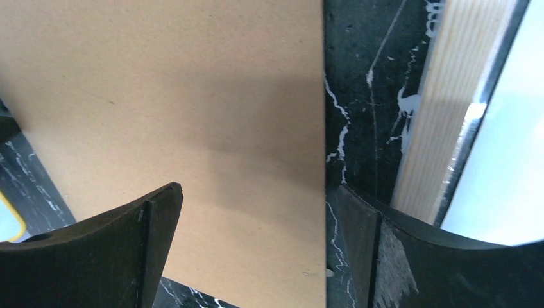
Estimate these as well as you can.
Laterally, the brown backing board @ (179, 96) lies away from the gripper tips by five centimetres to the left.
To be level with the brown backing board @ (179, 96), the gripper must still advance five centimetres.
